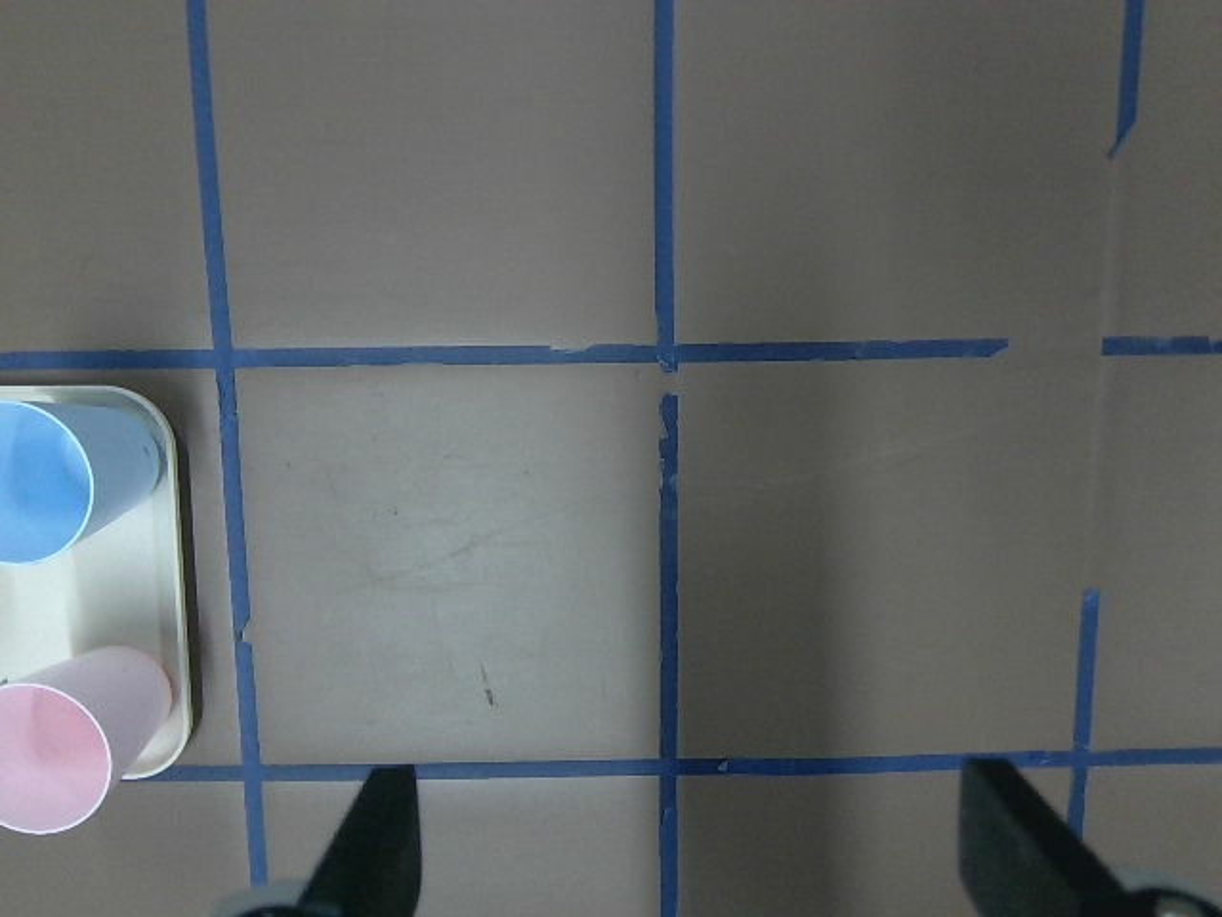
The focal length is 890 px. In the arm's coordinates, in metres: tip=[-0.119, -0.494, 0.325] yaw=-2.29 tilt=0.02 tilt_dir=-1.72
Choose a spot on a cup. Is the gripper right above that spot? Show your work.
Cup: pixel (48, 763)
Where the gripper would land: (633, 504)
Error right in the image ~ -0.311 m
Error up in the image ~ -0.123 m
Image right, in the arm's axes = (cos(yaw), sin(yaw)) = (cos(-2.29), sin(-2.29)) = (-0.659, -0.752)
Image up, in the arm's axes = (-sin(yaw), cos(yaw)) = (0.752, -0.659)
Move = error right * image right + error up * image up = -0.311 * (-0.659, -0.752) + (-0.123) * (0.752, -0.659) = (0.112, 0.315) m
Target = tip + move = (-0.119, -0.494) + (0.112, 0.315) = (-0.007, -0.179) m
Distance to move = sqrt(0.112**2 + 0.315**2) = 0.334 m
Lined up (within 0.02 m)? 0.334 >= 0.02, so no
